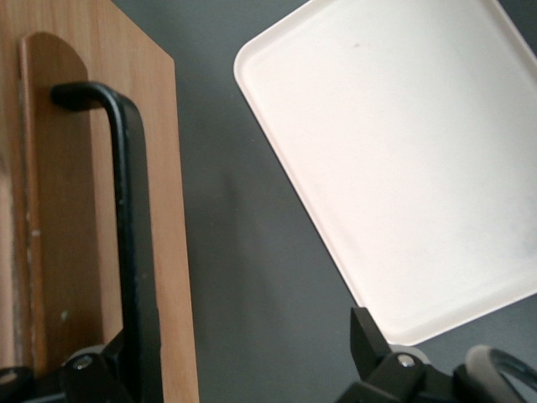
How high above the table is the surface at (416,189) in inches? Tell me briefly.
It's 0.0 in up.
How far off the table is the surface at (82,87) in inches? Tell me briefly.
It's 10.5 in up.
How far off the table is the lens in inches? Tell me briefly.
The camera is at 14.9 in.
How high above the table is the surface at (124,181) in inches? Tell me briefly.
It's 10.7 in up.
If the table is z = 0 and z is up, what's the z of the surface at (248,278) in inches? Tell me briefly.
It's 0.0 in up.
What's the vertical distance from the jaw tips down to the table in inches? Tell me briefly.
I'd estimate 9.0 in.
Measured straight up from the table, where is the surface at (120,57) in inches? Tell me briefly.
It's 8.5 in up.
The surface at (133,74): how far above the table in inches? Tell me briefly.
Its height is 8.1 in.
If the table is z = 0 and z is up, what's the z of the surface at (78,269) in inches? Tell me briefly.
Its height is 10.4 in.
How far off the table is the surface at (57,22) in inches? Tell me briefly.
Its height is 10.1 in.
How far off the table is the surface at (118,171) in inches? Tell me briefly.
It's 10.7 in up.
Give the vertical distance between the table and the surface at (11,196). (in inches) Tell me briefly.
Its height is 11.2 in.
